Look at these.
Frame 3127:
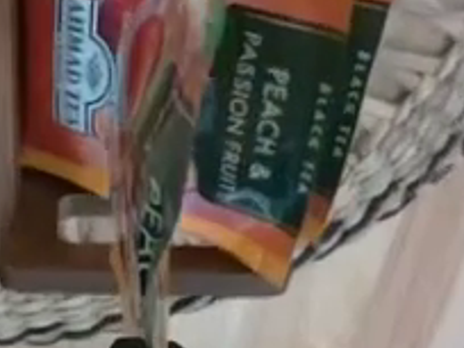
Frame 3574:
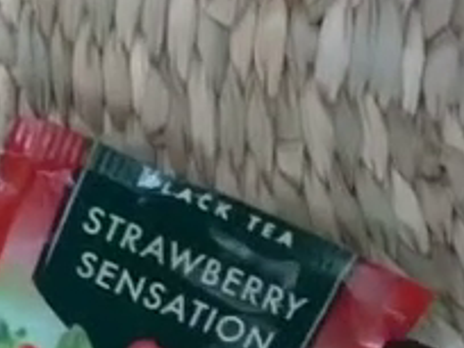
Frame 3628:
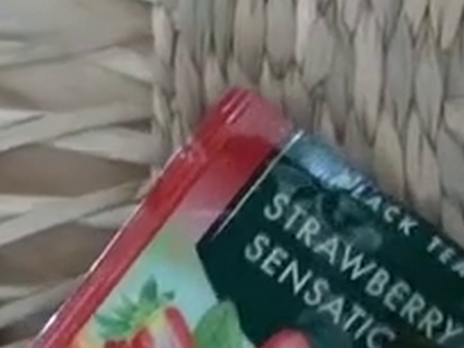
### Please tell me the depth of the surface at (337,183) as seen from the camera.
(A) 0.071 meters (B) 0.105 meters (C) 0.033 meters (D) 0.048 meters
(B) 0.105 meters

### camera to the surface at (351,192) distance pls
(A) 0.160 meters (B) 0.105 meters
(B) 0.105 meters

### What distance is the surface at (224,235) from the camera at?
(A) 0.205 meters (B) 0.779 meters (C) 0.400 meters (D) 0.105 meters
(D) 0.105 meters

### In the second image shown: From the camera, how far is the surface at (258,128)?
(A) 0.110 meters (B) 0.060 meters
(A) 0.110 meters

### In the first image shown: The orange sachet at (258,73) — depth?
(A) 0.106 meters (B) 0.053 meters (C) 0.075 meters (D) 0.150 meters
(D) 0.150 meters

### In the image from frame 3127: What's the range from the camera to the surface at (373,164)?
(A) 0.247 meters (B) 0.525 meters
(A) 0.247 meters

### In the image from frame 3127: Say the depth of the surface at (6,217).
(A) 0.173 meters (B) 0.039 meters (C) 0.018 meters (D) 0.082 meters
(A) 0.173 meters

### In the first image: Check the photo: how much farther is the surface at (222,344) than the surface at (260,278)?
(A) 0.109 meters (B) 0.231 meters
(A) 0.109 meters

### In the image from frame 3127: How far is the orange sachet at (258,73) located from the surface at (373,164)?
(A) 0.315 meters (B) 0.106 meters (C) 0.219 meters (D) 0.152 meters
(B) 0.106 meters

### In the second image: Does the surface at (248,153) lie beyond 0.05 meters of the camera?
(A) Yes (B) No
(A) Yes

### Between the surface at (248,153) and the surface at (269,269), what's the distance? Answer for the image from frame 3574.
0.017 meters

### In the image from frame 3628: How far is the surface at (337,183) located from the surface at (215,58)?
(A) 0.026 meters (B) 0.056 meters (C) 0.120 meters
(A) 0.026 meters

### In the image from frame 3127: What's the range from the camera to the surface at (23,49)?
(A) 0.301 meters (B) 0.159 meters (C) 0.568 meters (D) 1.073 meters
(B) 0.159 meters

